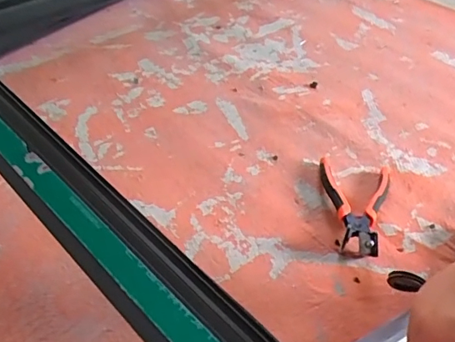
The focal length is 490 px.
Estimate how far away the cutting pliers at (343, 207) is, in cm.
61.4
